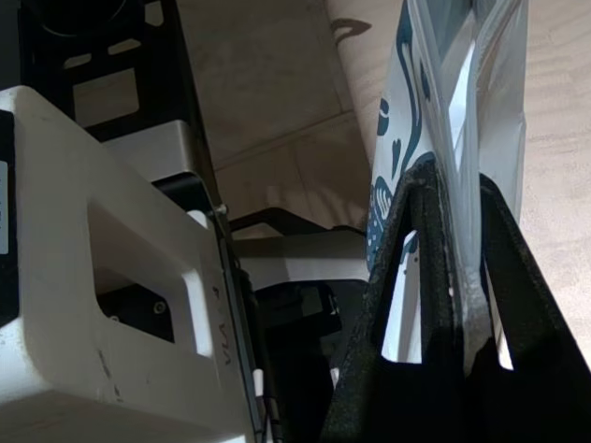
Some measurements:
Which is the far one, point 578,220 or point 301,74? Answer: point 301,74
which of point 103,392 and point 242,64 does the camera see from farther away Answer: point 242,64
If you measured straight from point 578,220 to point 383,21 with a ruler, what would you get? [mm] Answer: 185 mm
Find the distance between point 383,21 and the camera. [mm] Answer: 395 mm
